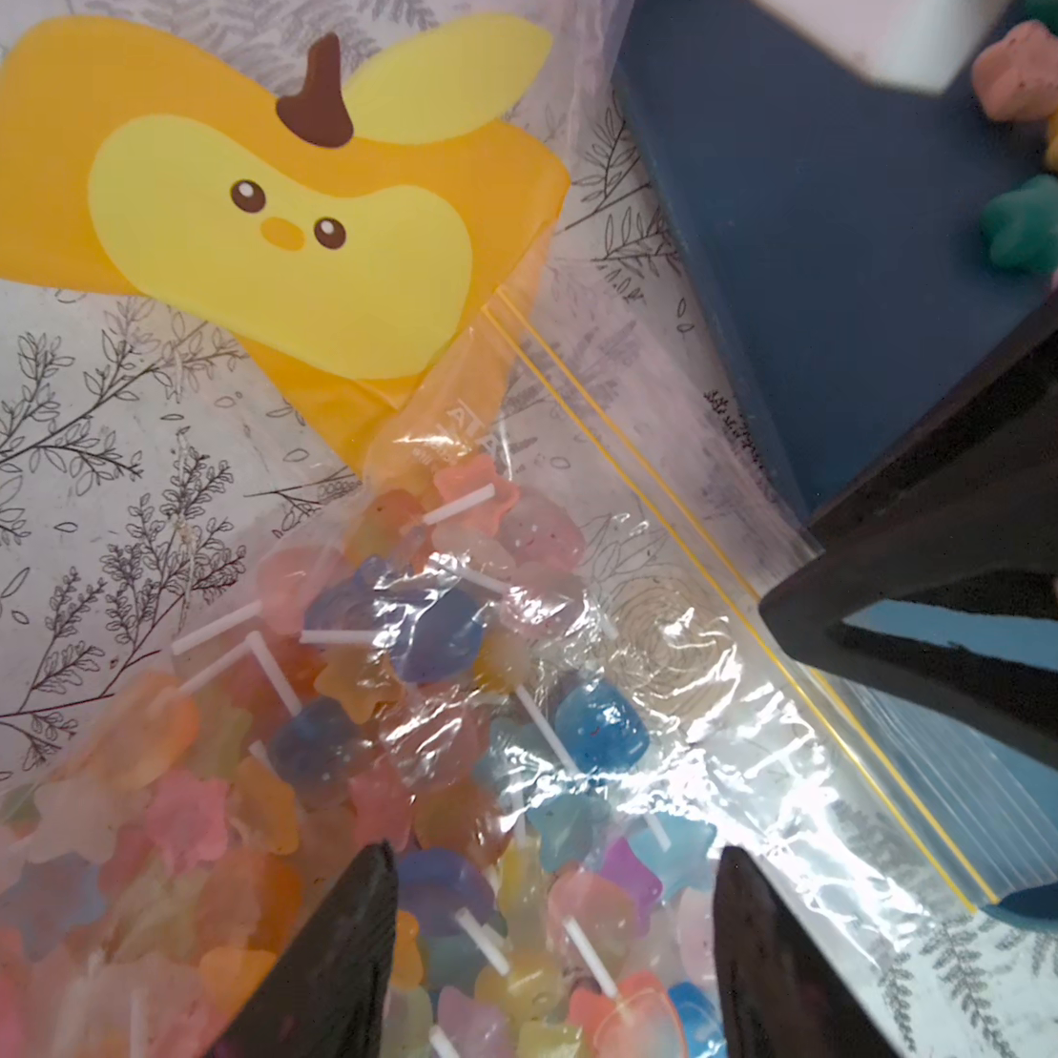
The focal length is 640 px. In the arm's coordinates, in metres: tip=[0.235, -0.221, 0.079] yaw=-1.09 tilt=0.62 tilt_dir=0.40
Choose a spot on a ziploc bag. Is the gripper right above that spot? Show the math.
Ziploc bag: pixel (191, 110)
Where the gripper would land: (547, 768)
Offset right in the image ≈ -0.081 m
Offset up in the image ≈ 0.140 m
Image right, in the arm's axes = (cos(yaw), sin(yaw)) = (cos(-1.09), sin(-1.09)) = (0.462, -0.887)
Image up, in the arm's axes = (-sin(yaw), cos(yaw)) = (0.887, 0.462)
Move = offset right × image right + offset up × image up = -0.081 × (0.462, -0.887) + 0.140 × (0.887, 0.462) = (0.087, 0.137) m
New position = tip + move = (0.235, -0.221) + (0.087, 0.137) = (0.322, -0.084) m
Length of the move = √(0.087² + 0.137²) = 0.162 m
Lined up (within 0.02 m)? 0.162 ≥ 0.02, so no
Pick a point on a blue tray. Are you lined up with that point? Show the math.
Blue tray: pixel (826, 185)
Where the gripper would land: (547, 768)
Offset right in the image ≈ 0.078 m
Offset up in the image ≈ 0.144 m
Image right, in the arm's axes = (cos(yaw), sin(yaw)) = (cos(-1.09), sin(-1.09)) = (0.462, -0.887)
Image up, in the arm's axes = (-sin(yaw), cos(yaw)) = (0.887, 0.462)
Move = offset right × image right + offset up × image up = 0.078 × (0.462, -0.887) + 0.144 × (0.887, 0.462) = (0.164, -0.003) m
New position = tip + move = (0.235, -0.221) + (0.164, -0.003) = (0.399, -0.224) m
Length of the move = √(0.164² + (-0.003)²) = 0.164 m
Lined up (within 0.02 m)? 0.164 ≥ 0.02, so no
